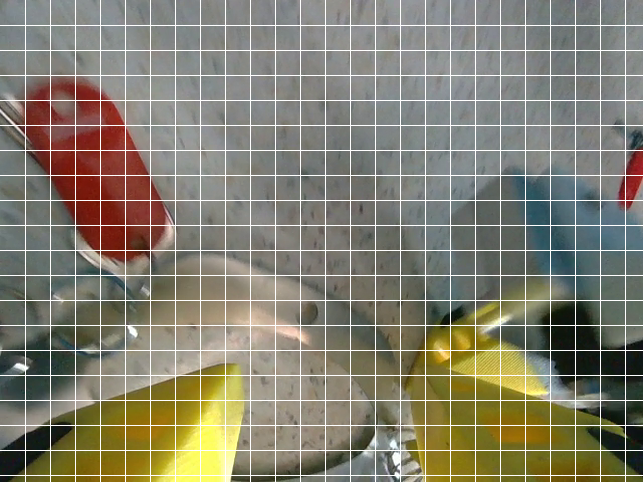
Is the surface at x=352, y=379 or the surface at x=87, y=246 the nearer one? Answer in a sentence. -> In the depth comparison of the surface at x=352, y=379 and the surface at x=87, y=246, the closer one is the surface at x=87, y=246.
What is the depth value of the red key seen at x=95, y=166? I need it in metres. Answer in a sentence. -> The distance between the lens and the red key seen at x=95, y=166 is 0.101 m.
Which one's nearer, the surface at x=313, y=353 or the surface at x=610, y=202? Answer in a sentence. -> Looking at the surface at x=313, y=353 and the surface at x=610, y=202, the camera sits closer to the surface at x=610, y=202.
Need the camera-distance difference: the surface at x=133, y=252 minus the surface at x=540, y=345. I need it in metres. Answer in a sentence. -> With the surface at x=540, y=345 set to zero depth, the surface at x=133, y=252 sits at 0.023 m.
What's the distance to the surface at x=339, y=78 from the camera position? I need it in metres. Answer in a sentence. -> The z-distance from the camera to the surface at x=339, y=78 is 0.143 m.
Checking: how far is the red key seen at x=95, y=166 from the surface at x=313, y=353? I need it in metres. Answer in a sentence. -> A string stretched from the red key seen at x=95, y=166 to the surface at x=313, y=353 would measure 0.099 m.
